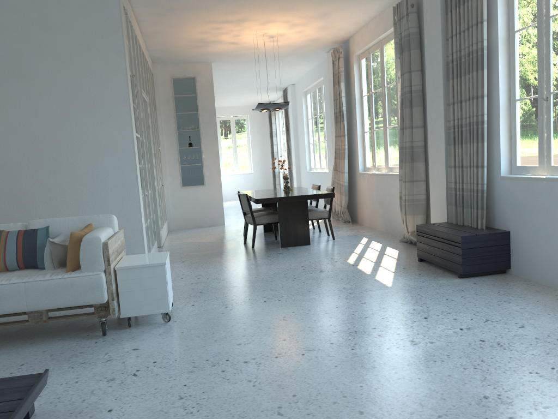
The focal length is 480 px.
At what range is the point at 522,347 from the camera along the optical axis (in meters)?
2.87

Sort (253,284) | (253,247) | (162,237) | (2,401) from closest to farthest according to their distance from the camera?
(2,401)
(253,284)
(253,247)
(162,237)

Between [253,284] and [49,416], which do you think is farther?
[253,284]

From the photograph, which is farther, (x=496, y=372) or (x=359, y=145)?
(x=359, y=145)

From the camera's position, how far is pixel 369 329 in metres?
3.35

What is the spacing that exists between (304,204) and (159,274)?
3.38m

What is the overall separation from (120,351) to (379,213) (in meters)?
5.26

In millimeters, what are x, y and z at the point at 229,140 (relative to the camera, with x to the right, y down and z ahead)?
(-1755, -2641, 17004)

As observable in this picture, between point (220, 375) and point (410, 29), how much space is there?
471cm

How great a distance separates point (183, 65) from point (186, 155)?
5.72 ft

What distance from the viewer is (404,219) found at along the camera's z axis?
20.0 ft

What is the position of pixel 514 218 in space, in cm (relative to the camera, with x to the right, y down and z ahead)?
(216, 3, 443)

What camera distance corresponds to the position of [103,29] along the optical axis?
4.89 m

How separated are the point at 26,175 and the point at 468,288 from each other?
173 inches

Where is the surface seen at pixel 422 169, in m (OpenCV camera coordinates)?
(1.76, -0.57, 5.93)

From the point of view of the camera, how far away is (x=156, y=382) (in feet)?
9.01

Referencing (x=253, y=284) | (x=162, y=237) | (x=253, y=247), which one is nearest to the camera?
(x=253, y=284)

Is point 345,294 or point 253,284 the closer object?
point 345,294

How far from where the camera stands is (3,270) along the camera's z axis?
383cm

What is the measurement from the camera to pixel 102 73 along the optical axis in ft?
16.2

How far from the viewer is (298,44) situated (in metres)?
8.52

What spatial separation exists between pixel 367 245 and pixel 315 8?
10.8ft

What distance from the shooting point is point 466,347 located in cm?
293
